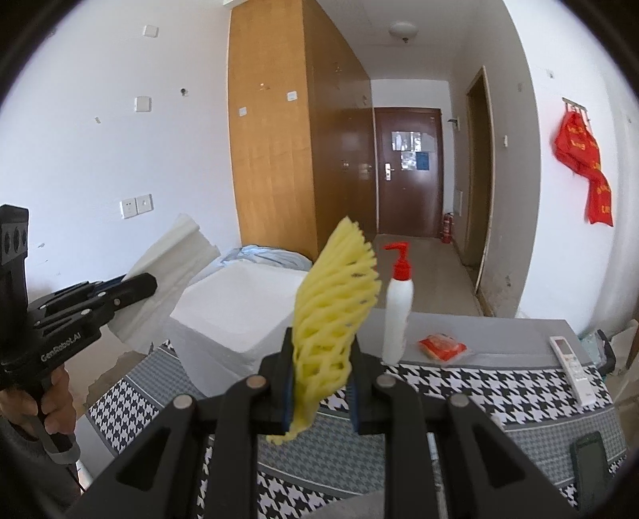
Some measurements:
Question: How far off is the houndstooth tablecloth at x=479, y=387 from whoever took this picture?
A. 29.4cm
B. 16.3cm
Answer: A.

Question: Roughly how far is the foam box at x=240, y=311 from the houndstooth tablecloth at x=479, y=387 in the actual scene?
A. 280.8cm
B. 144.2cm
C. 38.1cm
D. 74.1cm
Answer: C.

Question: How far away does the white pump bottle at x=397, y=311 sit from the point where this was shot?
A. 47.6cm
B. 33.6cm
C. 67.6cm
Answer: B.

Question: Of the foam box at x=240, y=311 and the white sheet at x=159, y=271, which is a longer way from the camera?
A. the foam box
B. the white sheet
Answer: A.

